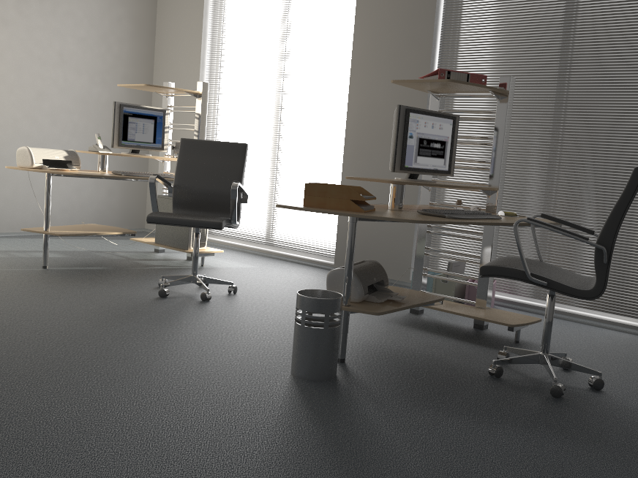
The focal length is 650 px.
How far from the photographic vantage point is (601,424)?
8.50 feet

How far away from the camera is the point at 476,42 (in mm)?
4956

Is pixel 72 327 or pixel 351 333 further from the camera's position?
pixel 351 333

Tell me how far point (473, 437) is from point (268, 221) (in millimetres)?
4294

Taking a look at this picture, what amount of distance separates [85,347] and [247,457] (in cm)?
134

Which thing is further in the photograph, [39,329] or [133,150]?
[133,150]

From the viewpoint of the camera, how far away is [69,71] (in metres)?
6.63

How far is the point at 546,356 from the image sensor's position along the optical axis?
3093 millimetres

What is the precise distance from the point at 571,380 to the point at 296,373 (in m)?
1.35

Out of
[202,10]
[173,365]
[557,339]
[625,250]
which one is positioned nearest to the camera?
[173,365]

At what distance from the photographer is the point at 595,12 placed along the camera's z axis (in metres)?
4.39

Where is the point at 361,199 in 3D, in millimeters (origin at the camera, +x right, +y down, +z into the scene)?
(204, -186, 3074)

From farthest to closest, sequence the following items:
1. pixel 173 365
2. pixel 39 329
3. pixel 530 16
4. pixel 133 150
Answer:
pixel 133 150, pixel 530 16, pixel 39 329, pixel 173 365

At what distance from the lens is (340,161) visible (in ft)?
19.1

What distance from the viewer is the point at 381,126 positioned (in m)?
5.46

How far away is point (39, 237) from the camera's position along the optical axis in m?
6.40

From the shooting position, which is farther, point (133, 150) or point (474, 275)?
point (133, 150)

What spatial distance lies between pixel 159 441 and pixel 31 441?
389mm

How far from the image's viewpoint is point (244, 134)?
6765 mm

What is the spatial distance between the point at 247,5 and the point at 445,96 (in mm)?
3173

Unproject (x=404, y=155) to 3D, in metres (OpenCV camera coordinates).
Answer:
(0.48, -0.47, 3.64)

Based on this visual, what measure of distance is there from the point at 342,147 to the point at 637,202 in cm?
262

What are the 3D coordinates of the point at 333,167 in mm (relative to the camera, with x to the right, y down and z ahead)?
(134, -666, 6044)
